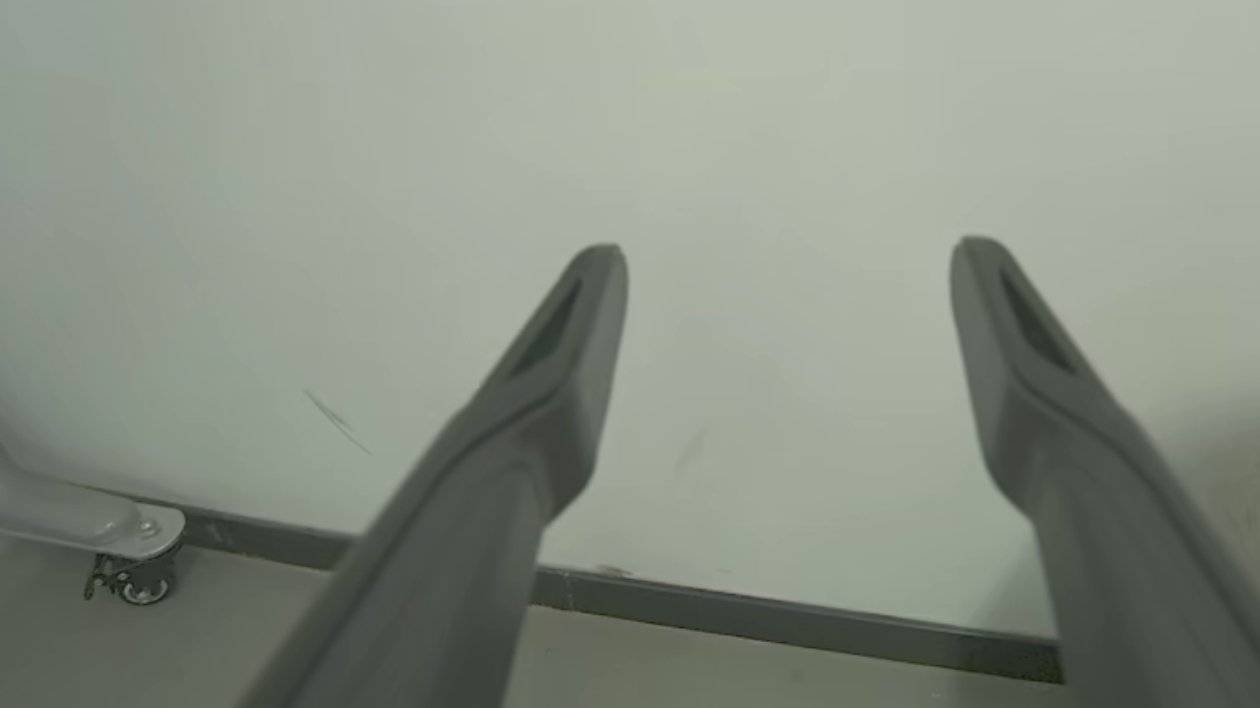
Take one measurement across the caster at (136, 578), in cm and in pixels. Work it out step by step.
Physical span ≈ 7.3 cm
Edge pixels: (86, 582), (177, 576)
Span in the image = √((177 − 86)² + (582 − 576)²) = 91 px
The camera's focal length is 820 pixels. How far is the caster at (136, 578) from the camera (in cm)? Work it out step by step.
Depth = focal length × physical span / span in the image = 820 × 7.3 / 91 = 65.8 cm
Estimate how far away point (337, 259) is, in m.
0.50
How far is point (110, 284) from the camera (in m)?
0.55
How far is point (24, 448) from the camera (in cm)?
65.7
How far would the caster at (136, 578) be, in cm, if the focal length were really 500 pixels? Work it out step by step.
Depth = focal length × physical span / span in the image = 500 × 7.3 / 91 = 40.1 cm
